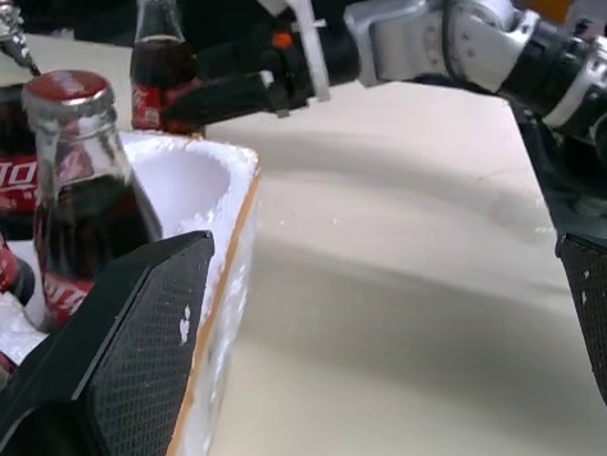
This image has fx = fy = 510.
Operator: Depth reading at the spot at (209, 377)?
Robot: 0.232 m
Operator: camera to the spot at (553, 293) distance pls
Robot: 0.354 m
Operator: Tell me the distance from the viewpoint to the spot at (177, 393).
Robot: 0.083 m
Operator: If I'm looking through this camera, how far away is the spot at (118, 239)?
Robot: 0.199 m
